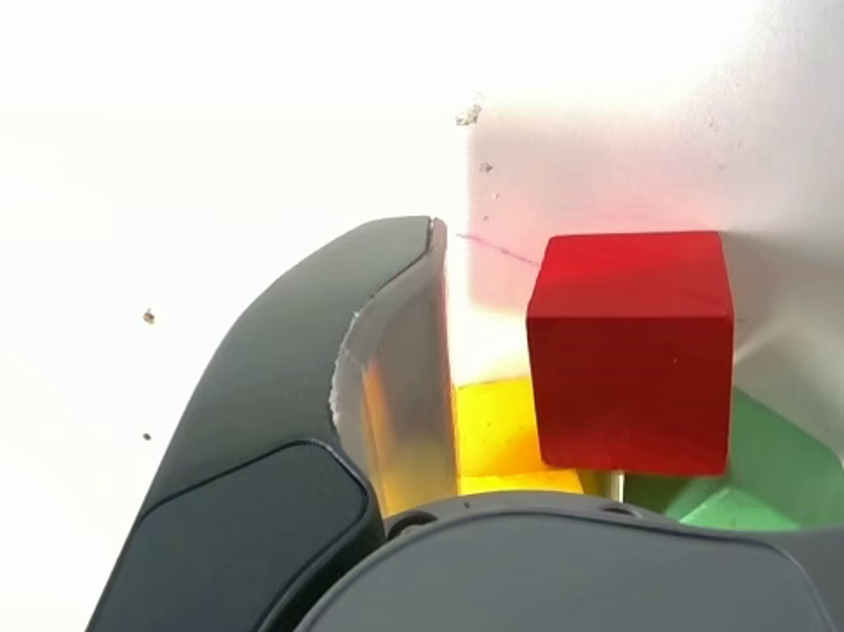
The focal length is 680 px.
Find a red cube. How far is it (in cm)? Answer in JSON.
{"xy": [630, 349], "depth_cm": 13.4}
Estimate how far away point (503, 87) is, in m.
0.157
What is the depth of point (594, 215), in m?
0.166
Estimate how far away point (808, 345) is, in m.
0.167
